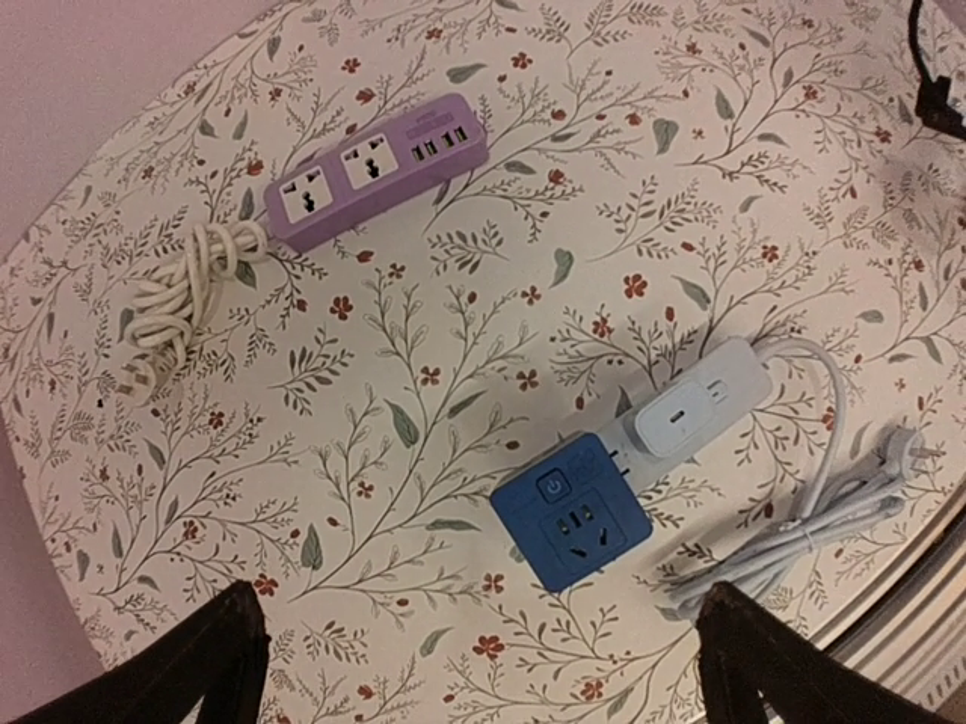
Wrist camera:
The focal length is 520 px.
For a person standing opposite the camera and facing it, which side of the blue adapter seen at column 571, row 519 is the purple strip seen at column 373, row 171 on from their point of view, right or left?
=> right
Measuring how far the purple strip seen at column 373, row 171 is from the blue adapter seen at column 571, row 519, with the tape's end hooked on the purple strip seen at column 373, row 171, which way does the tape run across the photo: left or right?
=> right
